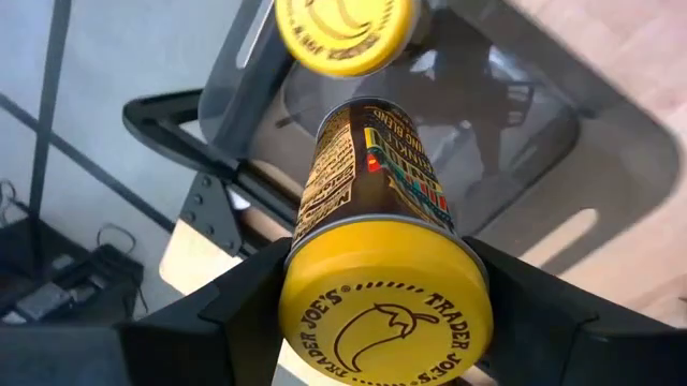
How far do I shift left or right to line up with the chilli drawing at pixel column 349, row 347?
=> 0.9 centimetres to the left
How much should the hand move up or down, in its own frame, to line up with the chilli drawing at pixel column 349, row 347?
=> 0.2 centimetres down
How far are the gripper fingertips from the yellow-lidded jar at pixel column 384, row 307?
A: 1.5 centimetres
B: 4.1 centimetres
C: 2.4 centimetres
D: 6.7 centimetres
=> B
